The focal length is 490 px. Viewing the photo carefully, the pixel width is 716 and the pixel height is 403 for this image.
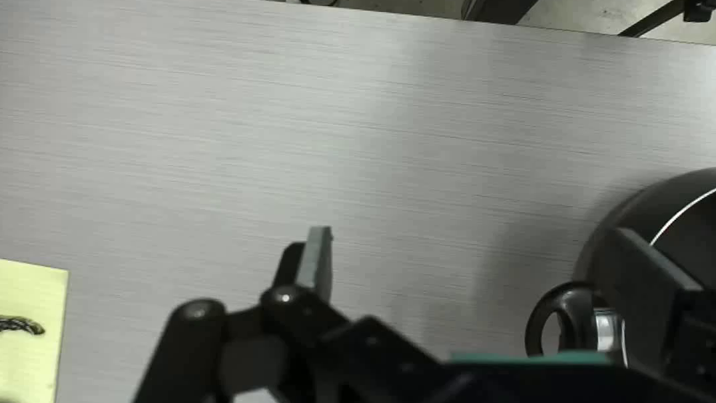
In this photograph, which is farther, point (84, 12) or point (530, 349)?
point (84, 12)

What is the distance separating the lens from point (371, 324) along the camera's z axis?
98 millimetres

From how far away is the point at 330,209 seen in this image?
0.501 meters

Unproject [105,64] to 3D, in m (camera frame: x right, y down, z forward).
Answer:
(-0.260, -0.142, 0.509)

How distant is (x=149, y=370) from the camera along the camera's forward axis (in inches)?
3.66

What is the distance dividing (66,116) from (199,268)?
8.31 inches

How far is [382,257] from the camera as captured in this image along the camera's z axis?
0.500 metres

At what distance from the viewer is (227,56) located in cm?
49.5

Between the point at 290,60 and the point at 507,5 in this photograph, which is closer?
the point at 290,60

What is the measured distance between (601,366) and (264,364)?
0.072 metres

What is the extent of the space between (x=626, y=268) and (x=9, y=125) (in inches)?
23.55

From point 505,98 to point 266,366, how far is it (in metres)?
0.416

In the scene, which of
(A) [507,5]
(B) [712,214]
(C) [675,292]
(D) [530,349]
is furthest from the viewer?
(A) [507,5]

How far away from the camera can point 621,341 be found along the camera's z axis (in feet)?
1.229

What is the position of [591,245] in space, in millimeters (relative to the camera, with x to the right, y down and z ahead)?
(230, 43, 476)

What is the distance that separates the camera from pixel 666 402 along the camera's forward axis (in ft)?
0.249

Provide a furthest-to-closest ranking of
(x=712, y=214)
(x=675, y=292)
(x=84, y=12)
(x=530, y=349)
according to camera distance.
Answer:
(x=84, y=12), (x=712, y=214), (x=530, y=349), (x=675, y=292)

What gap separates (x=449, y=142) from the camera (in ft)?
1.577

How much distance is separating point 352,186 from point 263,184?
0.303 ft

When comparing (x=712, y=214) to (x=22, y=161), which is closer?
(x=712, y=214)

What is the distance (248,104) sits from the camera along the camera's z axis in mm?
498

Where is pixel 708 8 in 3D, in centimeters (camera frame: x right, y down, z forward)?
(33.0, -18.2, 44.6)

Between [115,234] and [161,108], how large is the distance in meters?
0.142
